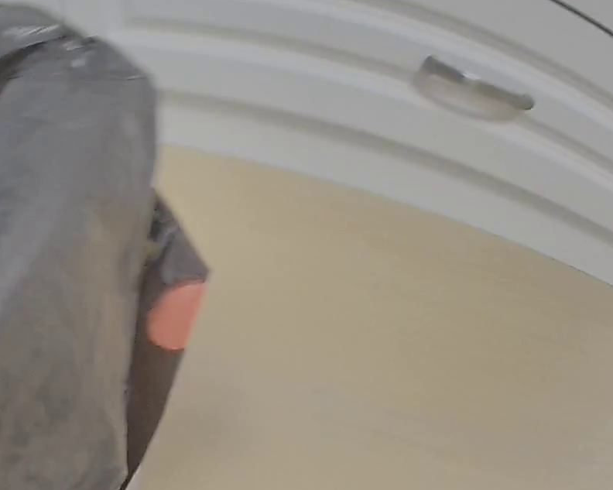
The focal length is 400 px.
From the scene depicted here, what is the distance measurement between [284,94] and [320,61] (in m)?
0.049

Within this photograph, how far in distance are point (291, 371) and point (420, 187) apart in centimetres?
26.7

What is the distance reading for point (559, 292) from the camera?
1.580ft

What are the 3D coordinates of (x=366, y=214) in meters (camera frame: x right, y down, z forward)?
(0.067, -0.035, 0.466)

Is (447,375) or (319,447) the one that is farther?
(447,375)

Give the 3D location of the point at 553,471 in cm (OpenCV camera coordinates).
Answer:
(24.5, 19.3, 32.5)

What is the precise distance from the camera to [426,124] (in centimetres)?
41.0

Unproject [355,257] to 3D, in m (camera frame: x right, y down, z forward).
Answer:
(0.050, 0.012, 0.421)

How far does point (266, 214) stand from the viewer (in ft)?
1.404

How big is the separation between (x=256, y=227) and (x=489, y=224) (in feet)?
0.937

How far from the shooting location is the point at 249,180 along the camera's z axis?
45.6 cm

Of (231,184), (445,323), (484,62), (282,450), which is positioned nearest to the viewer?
(282,450)

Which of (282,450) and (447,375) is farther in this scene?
(447,375)

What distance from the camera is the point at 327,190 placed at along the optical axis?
1.562ft

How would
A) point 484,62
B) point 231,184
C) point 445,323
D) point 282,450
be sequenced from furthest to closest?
point 231,184 > point 445,323 > point 484,62 > point 282,450

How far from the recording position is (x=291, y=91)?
0.402 meters

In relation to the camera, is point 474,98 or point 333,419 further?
point 474,98

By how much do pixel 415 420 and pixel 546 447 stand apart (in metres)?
0.148

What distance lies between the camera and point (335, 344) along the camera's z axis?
13.74 inches

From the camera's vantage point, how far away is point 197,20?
354 mm

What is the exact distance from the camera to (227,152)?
0.469m

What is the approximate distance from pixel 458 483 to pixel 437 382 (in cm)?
9.0
